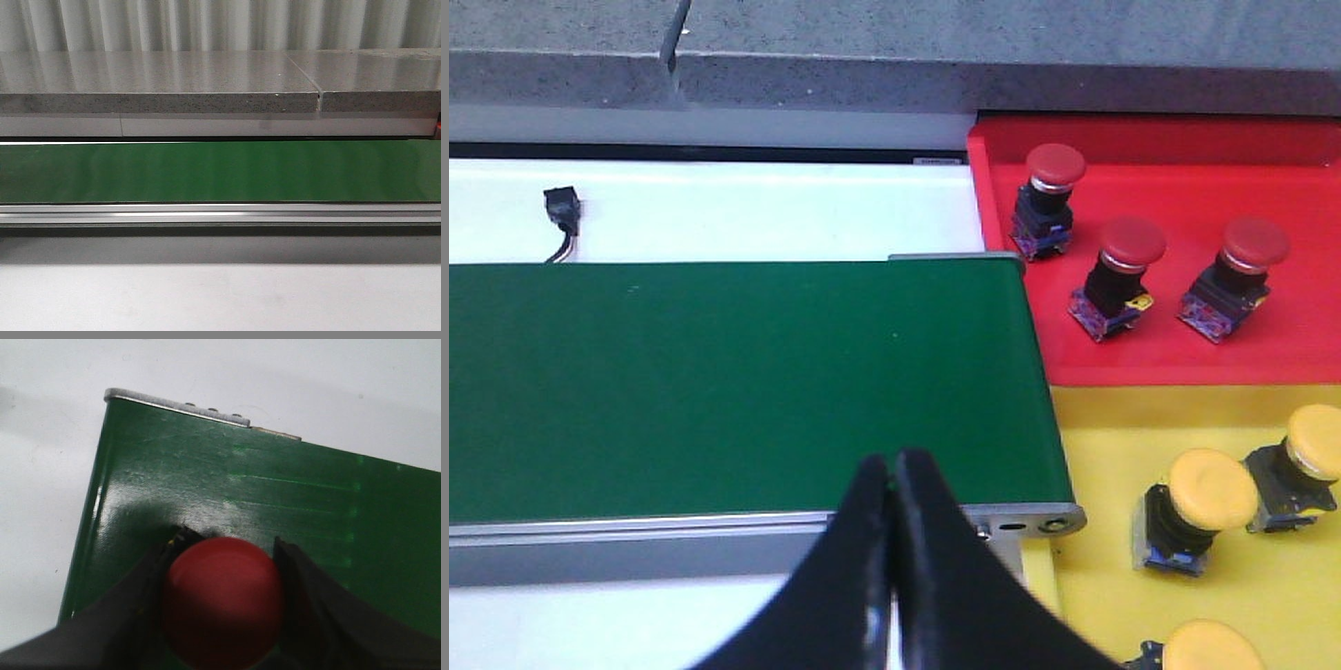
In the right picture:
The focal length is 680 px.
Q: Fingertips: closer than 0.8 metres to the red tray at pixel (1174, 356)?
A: Yep
